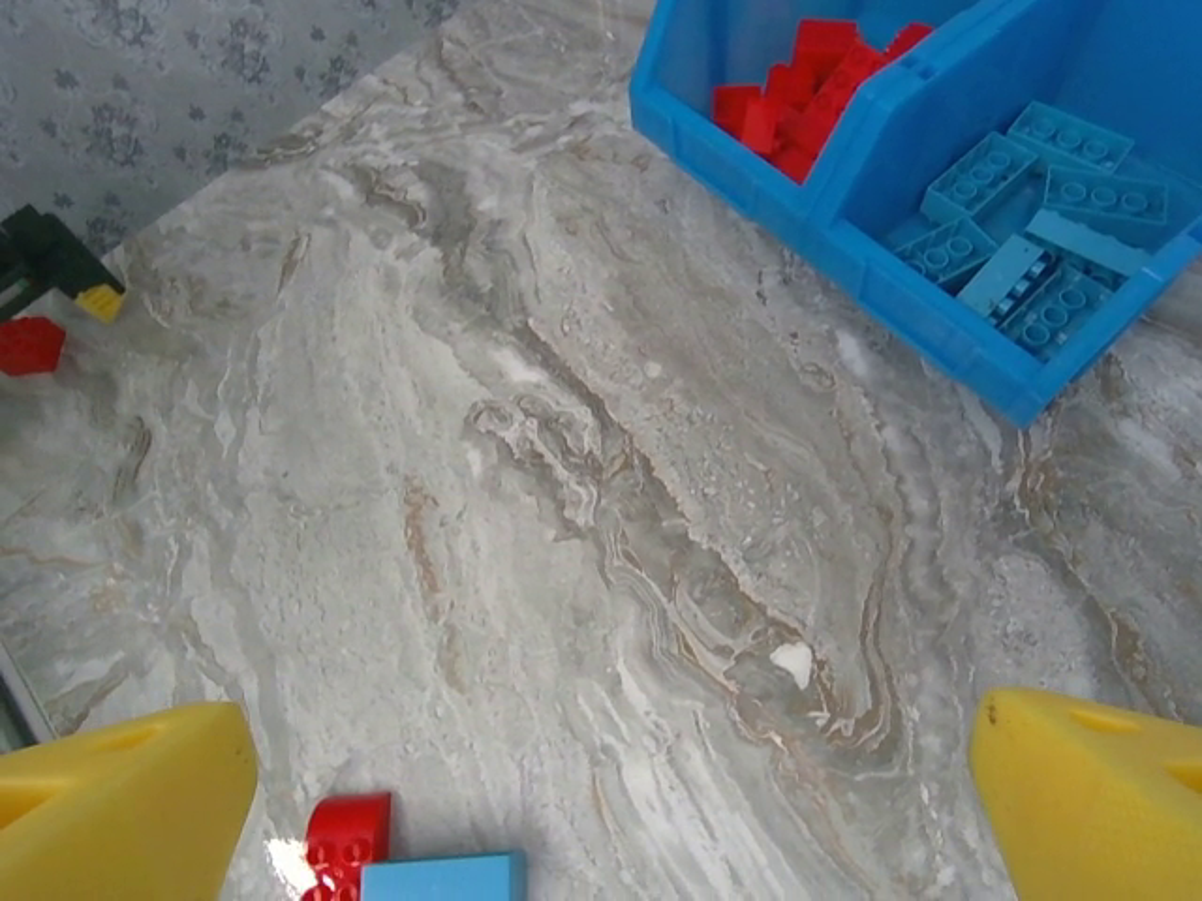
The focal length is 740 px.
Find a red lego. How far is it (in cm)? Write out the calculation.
Pixel: (348, 826)
Edges: (306, 844), (386, 848)
Size in the image = √((386 - 306)² + (848 - 844)²) = 80 px
Real size ≈ 3.5 cm
Depth = focal length × real size / size in the image = 740 × 3.5 / 80 = 32.4 cm
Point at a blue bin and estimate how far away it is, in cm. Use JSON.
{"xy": [1116, 64], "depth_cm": 43.1}
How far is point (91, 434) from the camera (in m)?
0.454
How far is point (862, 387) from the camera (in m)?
0.411
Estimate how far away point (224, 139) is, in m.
0.588
